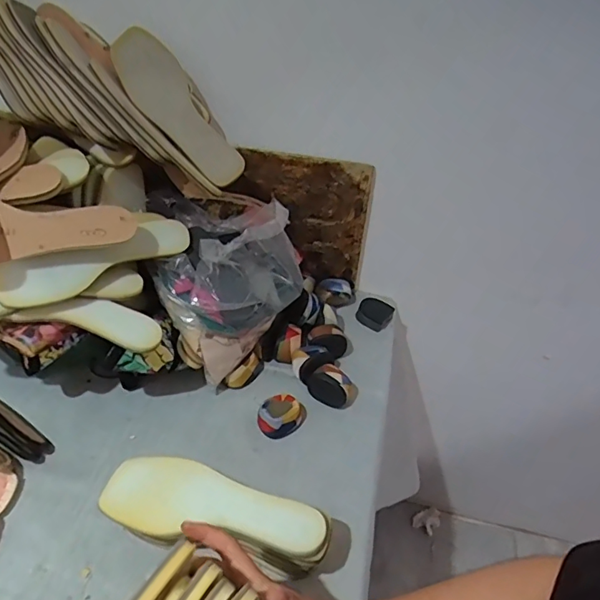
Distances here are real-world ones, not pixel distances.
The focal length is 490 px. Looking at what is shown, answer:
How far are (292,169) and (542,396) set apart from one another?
2.233 ft

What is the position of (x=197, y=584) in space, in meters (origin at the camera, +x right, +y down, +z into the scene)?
(-0.071, 0.198, 0.338)

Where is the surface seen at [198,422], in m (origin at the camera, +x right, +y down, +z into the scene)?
(-0.145, 0.176, 0.696)

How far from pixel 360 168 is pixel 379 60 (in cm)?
19.2

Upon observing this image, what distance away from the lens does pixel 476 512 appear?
4.354 feet

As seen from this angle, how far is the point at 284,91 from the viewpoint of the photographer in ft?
2.670

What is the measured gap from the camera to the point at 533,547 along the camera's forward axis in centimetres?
129.4

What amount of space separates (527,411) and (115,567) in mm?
847

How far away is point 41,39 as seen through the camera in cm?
59.3

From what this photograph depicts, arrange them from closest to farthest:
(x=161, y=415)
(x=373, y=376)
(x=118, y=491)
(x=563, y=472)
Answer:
(x=118, y=491), (x=161, y=415), (x=373, y=376), (x=563, y=472)

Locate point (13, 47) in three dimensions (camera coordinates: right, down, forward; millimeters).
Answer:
(-350, -309, 593)

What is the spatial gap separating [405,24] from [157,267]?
1.397ft

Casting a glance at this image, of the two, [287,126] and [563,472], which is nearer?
[287,126]

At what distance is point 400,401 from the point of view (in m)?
1.122

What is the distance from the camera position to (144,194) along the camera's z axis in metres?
0.700

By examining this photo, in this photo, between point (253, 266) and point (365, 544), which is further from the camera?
point (253, 266)

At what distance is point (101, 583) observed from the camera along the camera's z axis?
54.6 cm

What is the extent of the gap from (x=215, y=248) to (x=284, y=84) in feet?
1.059

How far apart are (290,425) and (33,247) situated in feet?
1.309

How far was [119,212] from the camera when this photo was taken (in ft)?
1.952

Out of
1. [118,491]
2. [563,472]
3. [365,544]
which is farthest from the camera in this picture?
[563,472]

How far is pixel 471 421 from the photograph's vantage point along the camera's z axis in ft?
3.668

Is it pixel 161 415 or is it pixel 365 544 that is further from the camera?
pixel 161 415
